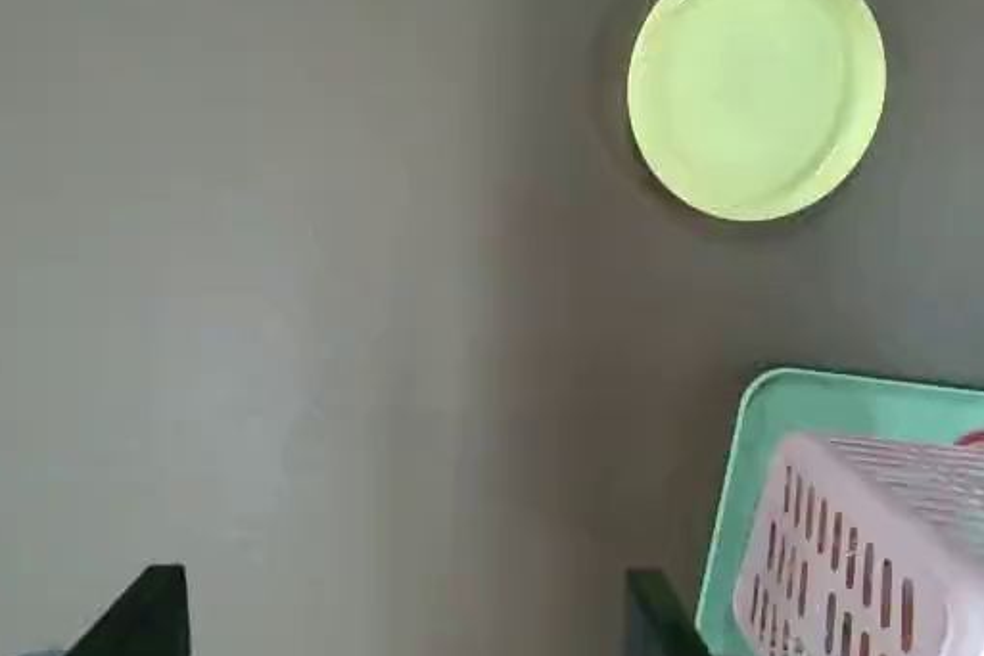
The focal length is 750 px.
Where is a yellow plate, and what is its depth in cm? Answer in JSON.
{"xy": [756, 79], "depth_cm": 53.4}
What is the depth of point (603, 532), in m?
0.593
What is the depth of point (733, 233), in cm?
55.7
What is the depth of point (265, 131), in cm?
53.0
